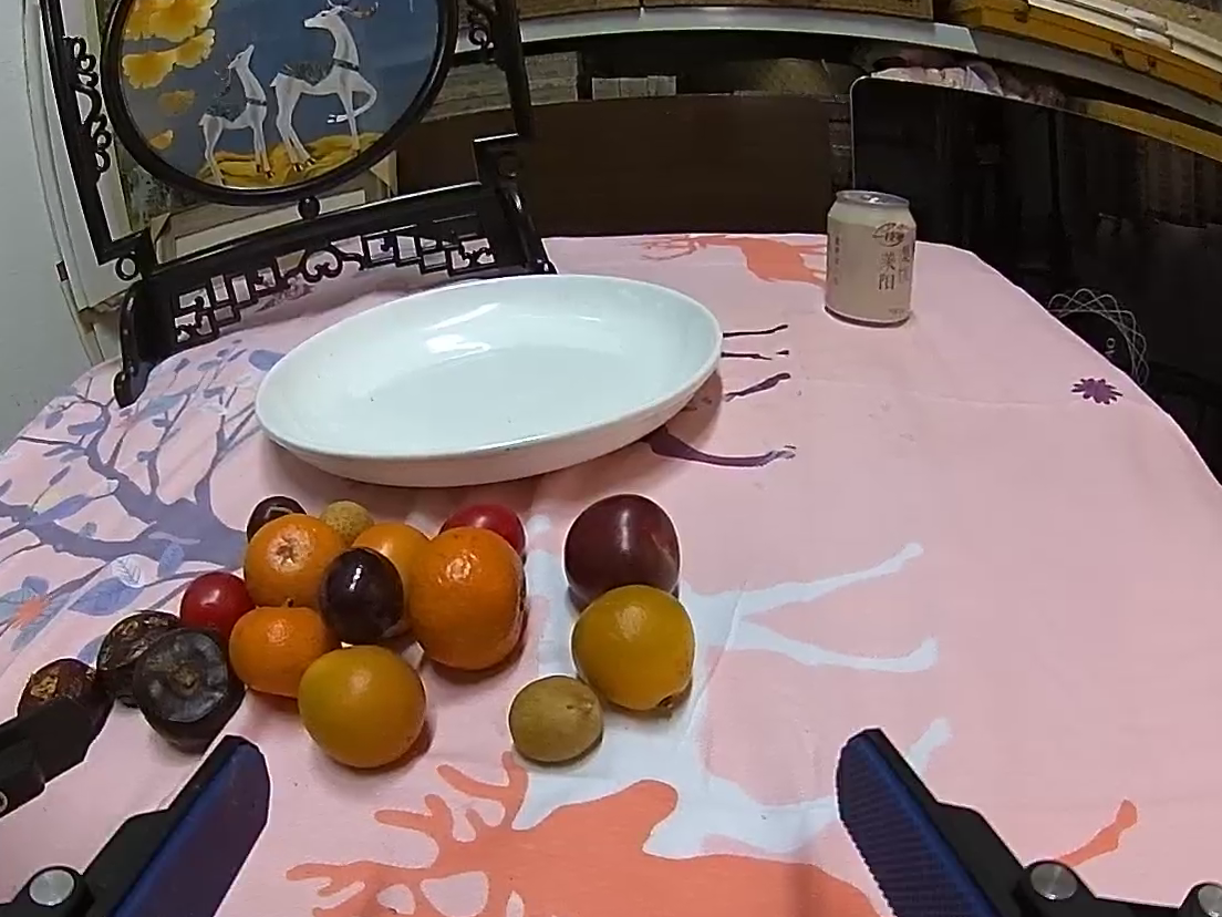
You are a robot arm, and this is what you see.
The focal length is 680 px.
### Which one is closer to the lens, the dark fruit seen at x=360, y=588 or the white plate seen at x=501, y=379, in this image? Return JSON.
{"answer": "dark fruit"}

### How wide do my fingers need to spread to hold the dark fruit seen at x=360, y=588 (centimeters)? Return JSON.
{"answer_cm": 2.6}

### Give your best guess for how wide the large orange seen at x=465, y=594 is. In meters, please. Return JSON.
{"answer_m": 0.036}

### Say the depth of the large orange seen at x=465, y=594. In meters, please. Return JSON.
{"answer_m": 0.203}

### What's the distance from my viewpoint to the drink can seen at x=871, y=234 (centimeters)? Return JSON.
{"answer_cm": 38.9}

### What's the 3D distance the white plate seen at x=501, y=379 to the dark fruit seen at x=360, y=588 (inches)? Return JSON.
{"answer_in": 8.8}

